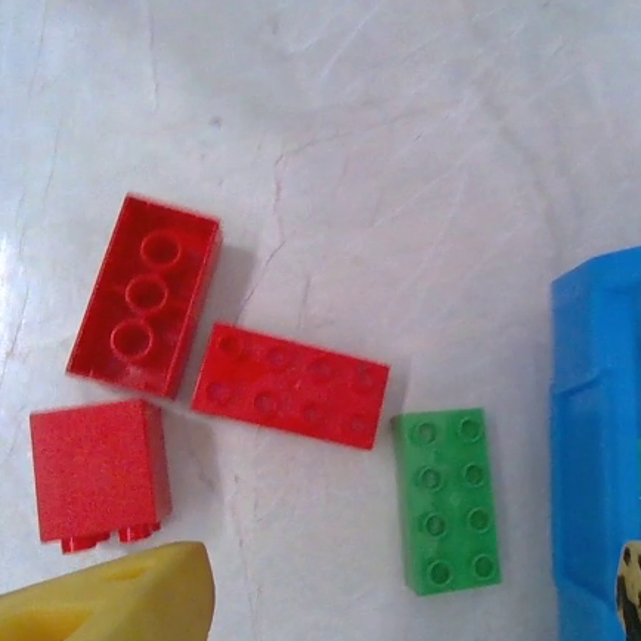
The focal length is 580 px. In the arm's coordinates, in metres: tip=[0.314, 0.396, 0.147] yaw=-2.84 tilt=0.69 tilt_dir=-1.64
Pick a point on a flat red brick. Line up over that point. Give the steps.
Flat red brick: pixel (290, 386)
Going straight down, the gripper lands at: (315, 513)
Gap right in the image ≈ -0.011 m
Gap up in the image ≈ 0.044 m
Image right, in the arm's axes = (cos(yaw), sin(yaw)) = (cos(-2.84), sin(-2.84)) = (-0.955, -0.297)
Image up, in the arm's axes = (-sin(yaw), cos(yaw)) = (0.297, -0.955)
Move = gap right × image right + gap up × image up = -0.011 × (-0.955, -0.297) + 0.044 × (0.297, -0.955) = (0.024, -0.039) m
New position = tip + move = (0.314, 0.396) + (0.024, -0.039) = (0.338, 0.357) m
Distance to move = √(0.024² + (-0.039)²) = 0.046 m
Lined up before the move (within 0.02 m)? 0.046 ≥ 0.02, so no
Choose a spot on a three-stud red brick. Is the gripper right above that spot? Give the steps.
Three-stud red brick: pixel (144, 315)
Going straight down, the gripper lands at: (315, 513)
Gap right in the image ≈ -0.059 m
Gap up in the image ≈ 0.066 m
Image right, in the arm's axes = (cos(yaw), sin(yaw)) = (cos(-2.84), sin(-2.84)) = (-0.955, -0.297)
Image up, in the arm's axes = (-sin(yaw), cos(yaw)) = (0.297, -0.955)
Move = gap right × image right + gap up × image up = -0.059 × (-0.955, -0.297) + 0.066 × (0.297, -0.955) = (0.076, -0.046) m
New position = tip + move = (0.314, 0.396) + (0.076, -0.046) = (0.390, 0.350) m
Distance to move = √(0.076² + (-0.046)²) = 0.089 m
Lined up (within 0.02 m)? 0.089 ≥ 0.02, so no
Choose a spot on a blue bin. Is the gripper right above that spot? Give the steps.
Blue bin: pixel (591, 369)
Going straight down, the gripper lands at: (315, 513)
Gap right in the image ≈ 0.085 m
Gap up in the image ≈ 0.048 m
Image right, in the arm's axes = (cos(yaw), sin(yaw)) = (cos(-2.84), sin(-2.84)) = (-0.955, -0.297)
Image up, in the arm's axes = (-sin(yaw), cos(yaw)) = (0.297, -0.955)
Move = gap right × image right + gap up × image up = 0.085 × (-0.955, -0.297) + 0.048 × (0.297, -0.955) = (-0.067, -0.071) m
New position = tip + move = (0.314, 0.396) + (-0.067, -0.071) = (0.247, 0.325) m
Distance to move = √((-0.067)² + (-0.071)²) = 0.098 m
Lined up (within 0.02 m)? 0.098 ≥ 0.02, so no
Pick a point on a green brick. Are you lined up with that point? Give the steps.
Green brick: pixel (448, 499)
Going straight down, the gripper lands at: (315, 513)
Gap right in the image ≈ 0.045 m
Gap up in the image ≈ 0.005 m
Image right, in the arm's axes = (cos(yaw), sin(yaw)) = (cos(-2.84), sin(-2.84)) = (-0.955, -0.297)
Image up, in the arm's axes = (-sin(yaw), cos(yaw)) = (0.297, -0.955)
Move = gap right × image right + gap up × image up = 0.045 × (-0.955, -0.297) + 0.005 × (0.297, -0.955) = (-0.041, -0.018) m
New position = tip + move = (0.314, 0.396) + (-0.041, -0.018) = (0.273, 0.378) m
Distance to move = √((-0.041)² + (-0.018)²) = 0.045 m
Lined up (within 0.02 m)? 0.045 ≥ 0.02, so no
